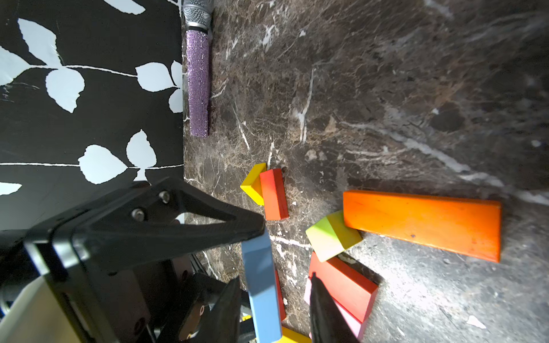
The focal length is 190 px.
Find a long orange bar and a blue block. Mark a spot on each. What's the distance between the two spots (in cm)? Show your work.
Long orange bar: at (452, 224), depth ≈ 11.3 cm
Blue block: at (256, 248), depth ≈ 9.6 cm
Offset across the image ≈ 11.5 cm
Depth offset = 11.3 - 9.6 = 1.7 cm
Distance = √(offset across the image² + depth offset²) = √(11.5² + 1.7²) = 11.6 cm
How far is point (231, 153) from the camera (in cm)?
35.0
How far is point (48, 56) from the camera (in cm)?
42.5
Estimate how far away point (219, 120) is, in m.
0.380
